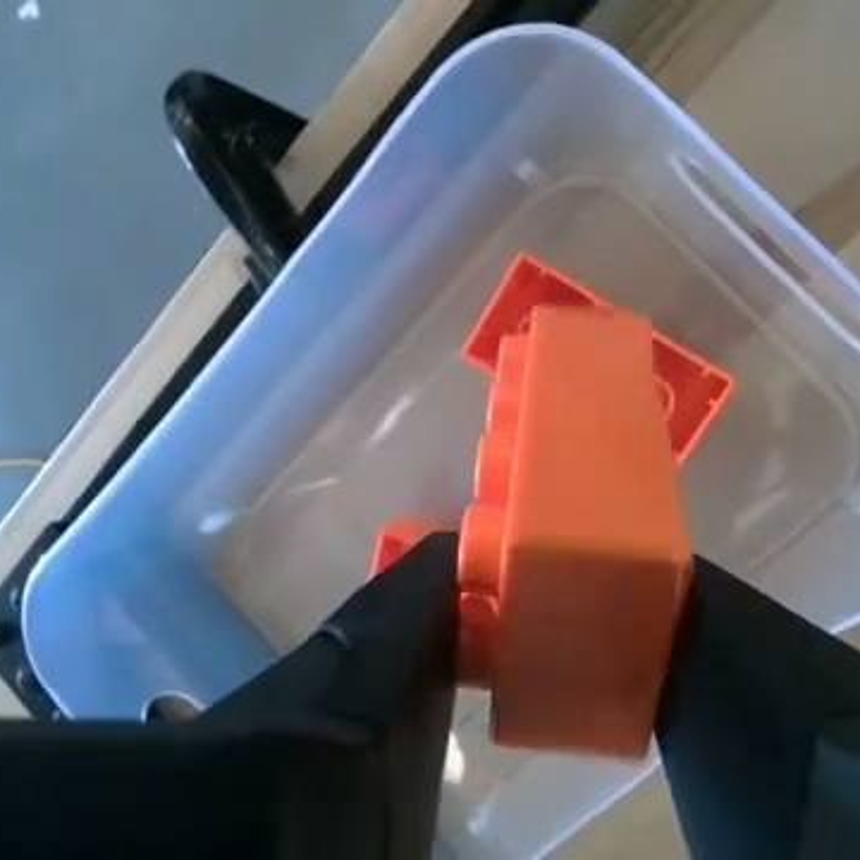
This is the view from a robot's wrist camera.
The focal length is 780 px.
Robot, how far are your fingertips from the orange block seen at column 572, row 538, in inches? Approx. 1.1 in
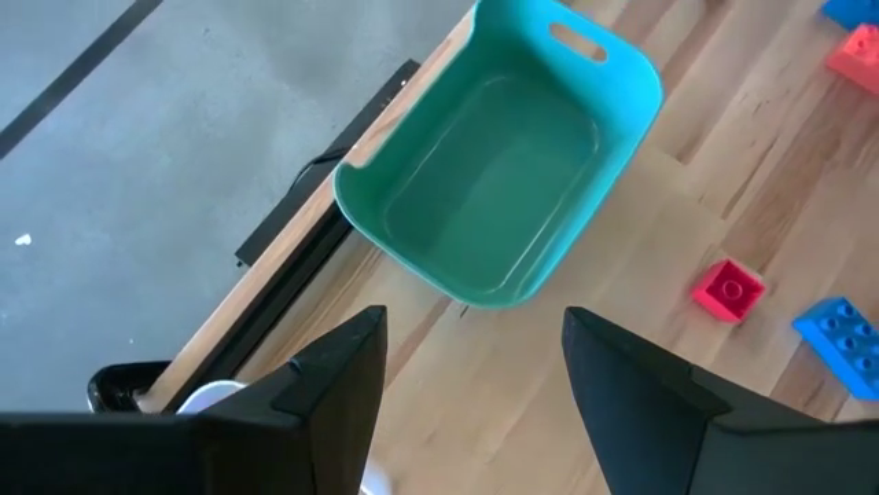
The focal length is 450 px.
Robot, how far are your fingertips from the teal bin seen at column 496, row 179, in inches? Approx. 10.0 in
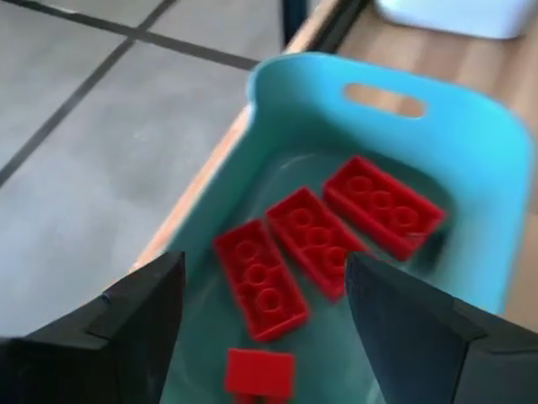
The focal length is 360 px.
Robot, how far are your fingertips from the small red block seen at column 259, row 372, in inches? Approx. 3.3 in
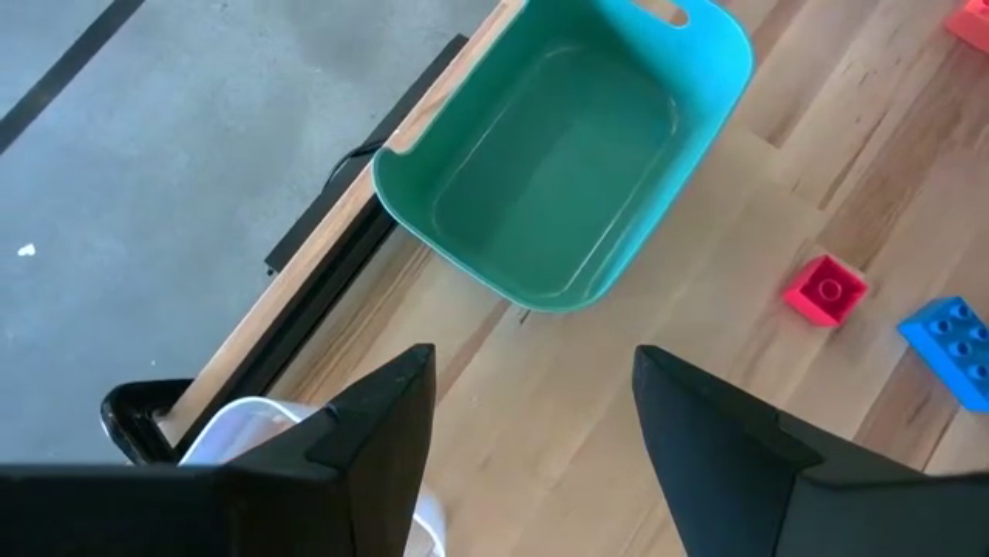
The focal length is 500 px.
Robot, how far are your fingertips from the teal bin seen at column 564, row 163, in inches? Approx. 10.0 in
